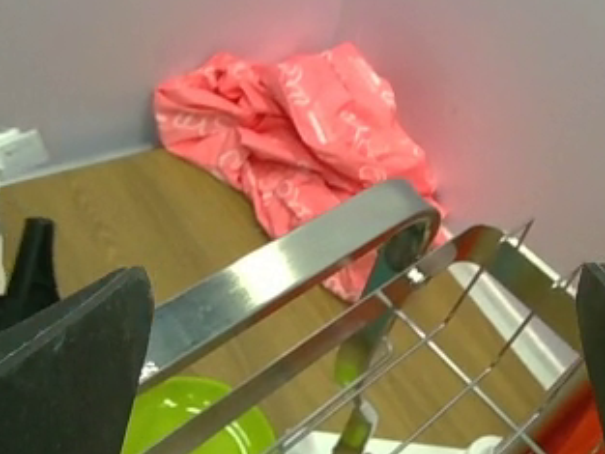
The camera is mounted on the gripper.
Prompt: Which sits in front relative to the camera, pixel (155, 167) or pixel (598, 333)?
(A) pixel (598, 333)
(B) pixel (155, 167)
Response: A

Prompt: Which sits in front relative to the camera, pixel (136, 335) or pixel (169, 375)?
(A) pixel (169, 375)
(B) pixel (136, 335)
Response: B

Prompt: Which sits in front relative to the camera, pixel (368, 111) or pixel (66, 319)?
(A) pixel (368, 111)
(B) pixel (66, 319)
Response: B

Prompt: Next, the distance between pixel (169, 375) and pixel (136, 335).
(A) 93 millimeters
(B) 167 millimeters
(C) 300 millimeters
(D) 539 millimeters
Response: A

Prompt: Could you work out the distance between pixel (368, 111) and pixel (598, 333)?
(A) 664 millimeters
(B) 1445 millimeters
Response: A

